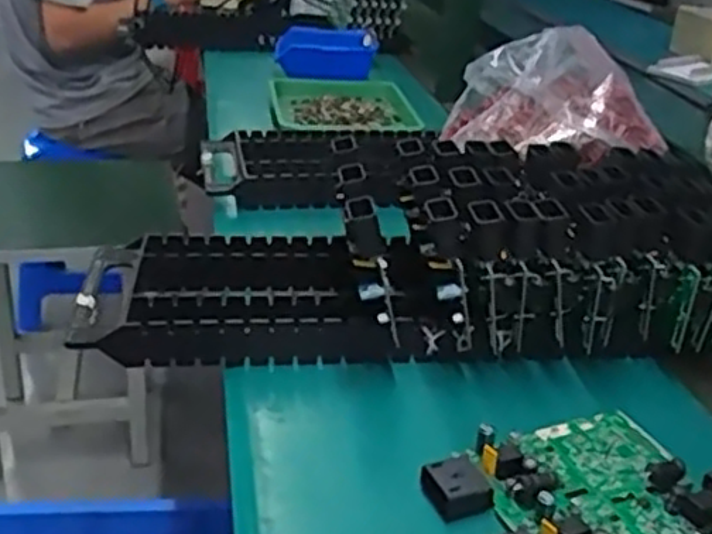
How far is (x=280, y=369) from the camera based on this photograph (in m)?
0.573

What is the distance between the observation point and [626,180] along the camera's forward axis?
0.609 m

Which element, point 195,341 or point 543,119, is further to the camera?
point 543,119

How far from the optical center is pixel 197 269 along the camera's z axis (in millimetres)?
636

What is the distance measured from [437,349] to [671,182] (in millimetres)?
210

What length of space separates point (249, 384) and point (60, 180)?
114.2 centimetres

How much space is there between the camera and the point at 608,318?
0.556 meters

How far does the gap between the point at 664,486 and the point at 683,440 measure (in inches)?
2.12

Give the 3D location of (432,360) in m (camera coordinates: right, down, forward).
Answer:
(0.053, 0.064, 0.587)

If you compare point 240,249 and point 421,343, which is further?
point 240,249

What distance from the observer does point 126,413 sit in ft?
5.191

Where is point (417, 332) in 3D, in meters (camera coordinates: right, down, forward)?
(0.041, 0.044, 0.579)

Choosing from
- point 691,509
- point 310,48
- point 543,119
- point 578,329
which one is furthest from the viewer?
point 310,48

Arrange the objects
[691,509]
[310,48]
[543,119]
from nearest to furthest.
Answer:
[691,509], [543,119], [310,48]

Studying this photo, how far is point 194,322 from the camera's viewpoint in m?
0.567

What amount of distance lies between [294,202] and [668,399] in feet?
1.283

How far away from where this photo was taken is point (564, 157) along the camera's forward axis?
648 millimetres

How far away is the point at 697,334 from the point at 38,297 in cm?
167.4

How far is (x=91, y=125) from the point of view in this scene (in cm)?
189.3

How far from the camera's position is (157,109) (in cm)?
186.0

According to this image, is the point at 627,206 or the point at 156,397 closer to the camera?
the point at 627,206

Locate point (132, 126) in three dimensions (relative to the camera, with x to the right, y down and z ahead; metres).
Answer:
(-0.463, -0.293, 1.870)

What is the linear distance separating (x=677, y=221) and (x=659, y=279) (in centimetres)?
4.0
